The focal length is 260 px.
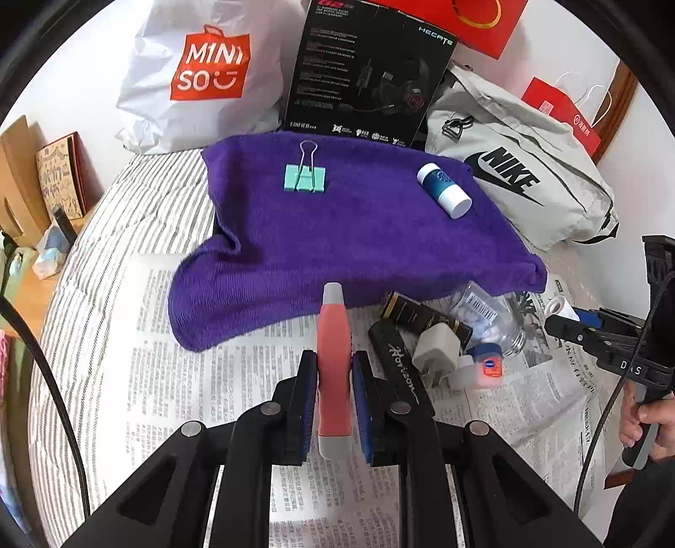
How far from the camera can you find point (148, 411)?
11.9 cm

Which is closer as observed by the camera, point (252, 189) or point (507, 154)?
point (252, 189)

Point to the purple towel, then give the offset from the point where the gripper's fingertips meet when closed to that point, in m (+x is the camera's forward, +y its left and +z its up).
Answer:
(359, 236), offset (0.101, -0.024, 0.086)

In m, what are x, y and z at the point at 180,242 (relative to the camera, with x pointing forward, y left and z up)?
(0.195, 0.133, 0.044)

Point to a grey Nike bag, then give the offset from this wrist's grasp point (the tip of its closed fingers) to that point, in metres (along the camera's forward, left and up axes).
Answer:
(519, 181), offset (0.160, -0.282, 0.204)

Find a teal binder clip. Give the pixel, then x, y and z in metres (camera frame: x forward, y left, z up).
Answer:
[305,177], at (0.243, 0.029, 0.117)

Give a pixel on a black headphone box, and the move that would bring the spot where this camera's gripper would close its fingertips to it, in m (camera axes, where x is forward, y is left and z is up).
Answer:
[363, 71], offset (0.124, -0.041, 0.335)

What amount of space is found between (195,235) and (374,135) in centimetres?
30.9

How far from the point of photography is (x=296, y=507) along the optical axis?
109 millimetres

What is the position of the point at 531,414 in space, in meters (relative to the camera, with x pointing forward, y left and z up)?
(0.168, -0.184, -0.113)

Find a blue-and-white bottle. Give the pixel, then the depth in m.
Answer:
(444, 189), 0.274 m

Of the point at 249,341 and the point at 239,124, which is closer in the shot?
the point at 249,341

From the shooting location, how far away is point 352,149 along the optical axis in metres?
0.285

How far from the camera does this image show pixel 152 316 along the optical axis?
15.1 centimetres

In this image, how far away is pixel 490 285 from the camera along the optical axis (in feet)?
0.723

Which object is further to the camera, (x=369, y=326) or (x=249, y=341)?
(x=369, y=326)

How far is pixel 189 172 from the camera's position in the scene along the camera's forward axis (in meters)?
0.246

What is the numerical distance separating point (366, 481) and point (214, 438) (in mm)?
108

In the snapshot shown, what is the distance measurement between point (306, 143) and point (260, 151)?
0.055 meters

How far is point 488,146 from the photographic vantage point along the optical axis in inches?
11.68

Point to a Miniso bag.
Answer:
(203,71)

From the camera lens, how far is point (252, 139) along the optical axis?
9.60 inches

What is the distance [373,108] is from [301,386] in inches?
15.07
